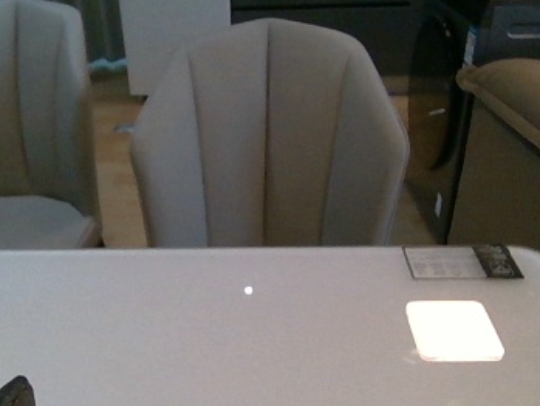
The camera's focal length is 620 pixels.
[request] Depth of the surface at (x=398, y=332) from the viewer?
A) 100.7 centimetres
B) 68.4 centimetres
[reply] B
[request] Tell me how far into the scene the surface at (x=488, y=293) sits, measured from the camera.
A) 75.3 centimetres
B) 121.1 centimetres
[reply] A
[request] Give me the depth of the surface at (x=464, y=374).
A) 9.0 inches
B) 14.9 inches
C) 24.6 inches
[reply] C
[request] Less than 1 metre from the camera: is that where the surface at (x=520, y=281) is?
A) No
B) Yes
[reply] B
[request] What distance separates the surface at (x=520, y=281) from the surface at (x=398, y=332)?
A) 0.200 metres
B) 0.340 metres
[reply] A
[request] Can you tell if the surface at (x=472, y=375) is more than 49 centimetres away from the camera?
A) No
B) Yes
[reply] B
